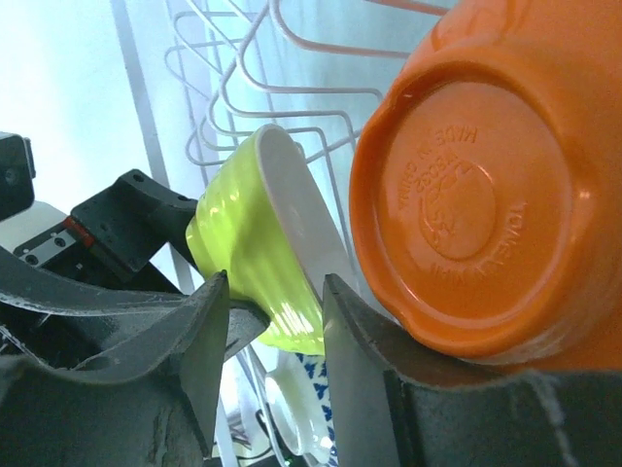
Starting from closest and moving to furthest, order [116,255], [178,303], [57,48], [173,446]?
[173,446] < [178,303] < [116,255] < [57,48]

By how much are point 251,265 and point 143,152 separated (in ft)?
1.634

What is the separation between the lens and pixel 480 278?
0.076 metres

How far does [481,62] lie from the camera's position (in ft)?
0.221

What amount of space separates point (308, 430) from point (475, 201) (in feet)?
0.623

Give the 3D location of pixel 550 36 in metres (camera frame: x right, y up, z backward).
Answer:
(0.036, 0.030, -0.065)

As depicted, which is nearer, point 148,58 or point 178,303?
point 178,303

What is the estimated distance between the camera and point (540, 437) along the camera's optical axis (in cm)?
3.3

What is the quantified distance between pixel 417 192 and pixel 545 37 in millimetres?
33

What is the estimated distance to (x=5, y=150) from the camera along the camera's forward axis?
0.651ft

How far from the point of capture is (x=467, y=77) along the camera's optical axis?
7.2 centimetres

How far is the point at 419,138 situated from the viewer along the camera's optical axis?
0.084 metres

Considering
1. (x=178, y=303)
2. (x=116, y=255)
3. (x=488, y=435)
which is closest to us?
(x=488, y=435)

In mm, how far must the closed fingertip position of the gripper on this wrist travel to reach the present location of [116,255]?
120

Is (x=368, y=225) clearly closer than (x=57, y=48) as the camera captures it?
Yes

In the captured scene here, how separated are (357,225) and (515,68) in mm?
46

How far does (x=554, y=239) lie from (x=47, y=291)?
0.171 meters

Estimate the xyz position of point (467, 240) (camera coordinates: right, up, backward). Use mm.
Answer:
(28, -1, -78)

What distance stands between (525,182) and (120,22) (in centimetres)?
57.3

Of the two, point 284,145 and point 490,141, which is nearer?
point 490,141

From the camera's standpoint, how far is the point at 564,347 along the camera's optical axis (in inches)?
2.79

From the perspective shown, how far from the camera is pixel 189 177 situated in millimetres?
630

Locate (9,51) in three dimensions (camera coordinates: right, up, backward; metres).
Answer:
(-0.357, 0.216, -0.464)

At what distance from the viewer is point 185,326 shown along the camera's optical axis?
9.2 cm

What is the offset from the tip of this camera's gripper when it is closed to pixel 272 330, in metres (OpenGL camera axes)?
(-0.002, -0.021, -0.016)

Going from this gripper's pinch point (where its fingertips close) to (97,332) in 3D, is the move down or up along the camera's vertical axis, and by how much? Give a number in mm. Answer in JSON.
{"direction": "down", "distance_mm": 24}

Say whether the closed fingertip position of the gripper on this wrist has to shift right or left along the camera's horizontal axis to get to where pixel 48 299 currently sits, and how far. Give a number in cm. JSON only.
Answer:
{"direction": "left", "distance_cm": 8.9}
